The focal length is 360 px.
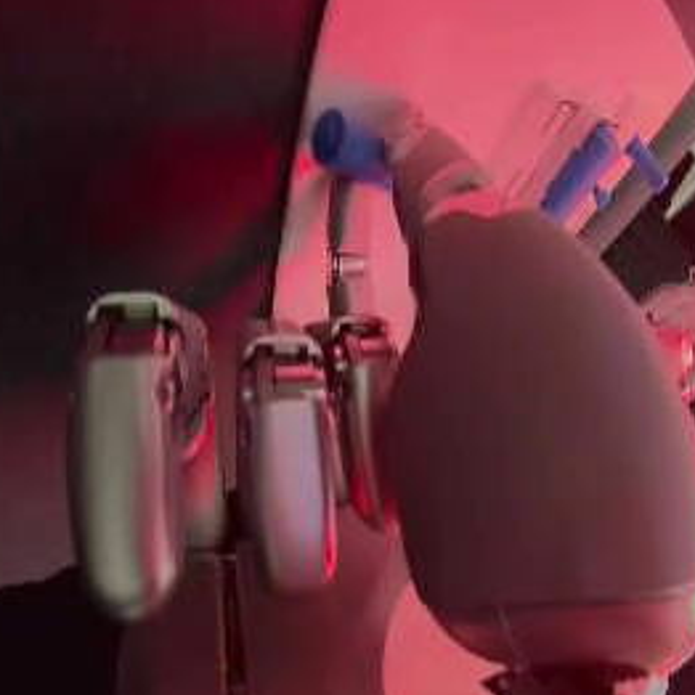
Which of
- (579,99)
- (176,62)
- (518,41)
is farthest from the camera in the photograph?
(579,99)

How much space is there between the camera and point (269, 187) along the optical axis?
0.384 ft

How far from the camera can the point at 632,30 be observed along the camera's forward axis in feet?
0.391

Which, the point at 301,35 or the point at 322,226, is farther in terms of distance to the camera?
the point at 322,226

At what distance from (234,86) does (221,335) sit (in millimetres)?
102

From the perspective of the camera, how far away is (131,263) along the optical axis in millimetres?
112

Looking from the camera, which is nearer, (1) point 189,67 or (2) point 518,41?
(1) point 189,67

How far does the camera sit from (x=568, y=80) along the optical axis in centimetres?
13.5

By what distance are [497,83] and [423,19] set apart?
5.1 cm

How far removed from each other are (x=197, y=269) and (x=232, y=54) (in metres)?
0.068

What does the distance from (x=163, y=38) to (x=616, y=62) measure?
8.73 inches

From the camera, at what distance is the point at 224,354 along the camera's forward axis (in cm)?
18.0

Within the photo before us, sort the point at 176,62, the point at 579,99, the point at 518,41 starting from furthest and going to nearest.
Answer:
the point at 579,99
the point at 518,41
the point at 176,62

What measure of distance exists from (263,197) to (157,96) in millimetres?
48

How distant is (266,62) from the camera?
0.083 m

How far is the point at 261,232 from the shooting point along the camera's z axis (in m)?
0.132

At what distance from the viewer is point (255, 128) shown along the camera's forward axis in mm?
98

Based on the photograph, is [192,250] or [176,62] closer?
[176,62]

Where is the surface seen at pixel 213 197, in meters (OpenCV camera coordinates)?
(-0.045, -0.037, 0.109)

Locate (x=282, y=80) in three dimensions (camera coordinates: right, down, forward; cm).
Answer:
(-2.0, -5.9, 8.9)

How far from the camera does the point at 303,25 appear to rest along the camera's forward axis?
0.258 ft

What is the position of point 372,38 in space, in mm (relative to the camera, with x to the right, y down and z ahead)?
(5, -70, 86)

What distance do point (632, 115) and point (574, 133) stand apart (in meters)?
0.124
